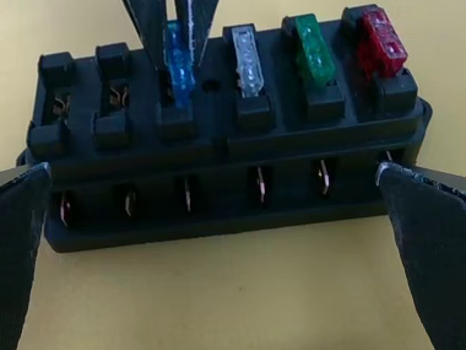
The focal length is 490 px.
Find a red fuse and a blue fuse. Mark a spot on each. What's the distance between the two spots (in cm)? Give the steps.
Red fuse: at (383, 54), depth ≈ 10.8 cm
Blue fuse: at (178, 58), depth ≈ 10.7 cm
Offset in the image plane ≈ 4.6 cm
Depth offset = 10.8 - 10.7 = 0.1 cm
Total distance = √(offset in the image plane² + depth offset²) = √(4.6² + 0.1²) = 4.6 cm
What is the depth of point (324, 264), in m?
0.116
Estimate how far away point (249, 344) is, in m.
0.107
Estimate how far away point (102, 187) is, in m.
0.114
